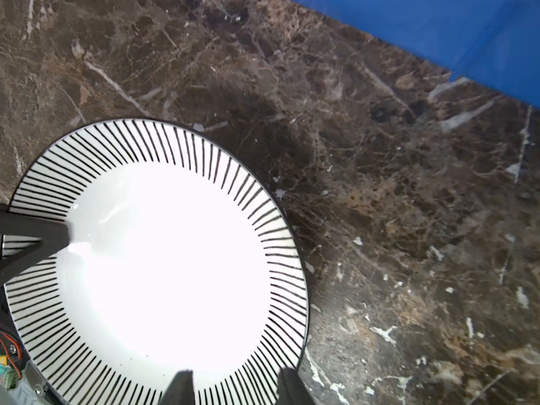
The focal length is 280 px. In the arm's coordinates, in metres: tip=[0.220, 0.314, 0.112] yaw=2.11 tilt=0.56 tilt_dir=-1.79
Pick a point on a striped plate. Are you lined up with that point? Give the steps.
Striped plate: pixel (173, 288)
Where the gripper would land: (288, 305)
Offset right in the picture ≈ -0.086 m
Offset up in the picture ≈ -0.003 m
Picture right, in the arm's axes = (cos(yaw), sin(yaw)) = (cos(2.11), sin(2.11)) = (-0.513, 0.858)
Picture up, in the arm's axes = (-sin(yaw), cos(yaw)) = (-0.858, -0.513)
Move = offset right × picture right + offset up × picture up = -0.086 × (-0.513, 0.858) + (-0.003) × (-0.858, -0.513) = (0.047, -0.072) m
Target = tip + move = (0.220, 0.314) + (0.047, -0.072) = (0.267, 0.242) m
Length of the move = √(0.047² + (-0.072)²) = 0.086 m
Lined up (within 0.02 m)? 0.086 ≥ 0.02, so no
